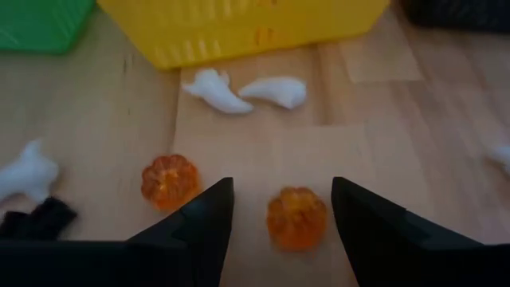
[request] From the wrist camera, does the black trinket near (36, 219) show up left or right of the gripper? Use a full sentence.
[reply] Compared with the jaws, the black trinket near (36, 219) is off to the left.
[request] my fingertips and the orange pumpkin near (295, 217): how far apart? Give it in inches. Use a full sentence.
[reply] From the end effector fingertips to the orange pumpkin near (295, 217) it is 0.6 inches.
